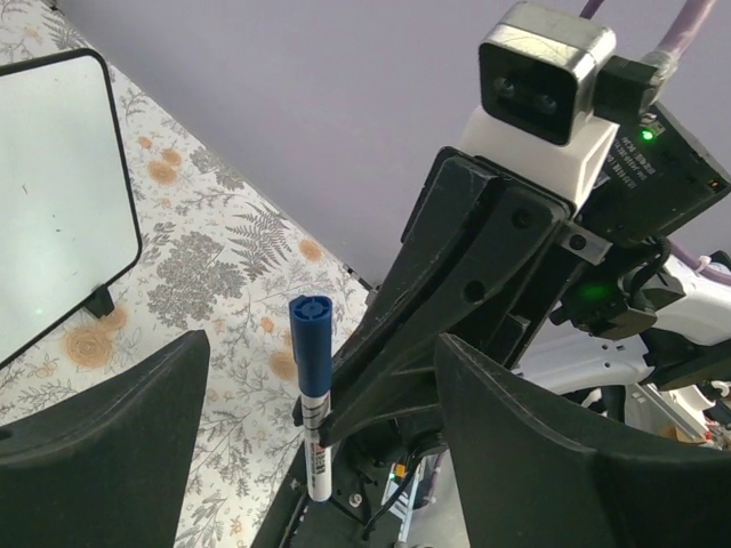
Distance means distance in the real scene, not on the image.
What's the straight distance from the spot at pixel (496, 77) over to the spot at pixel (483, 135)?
That's roughly 28 millimeters.
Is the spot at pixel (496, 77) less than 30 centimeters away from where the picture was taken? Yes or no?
Yes.
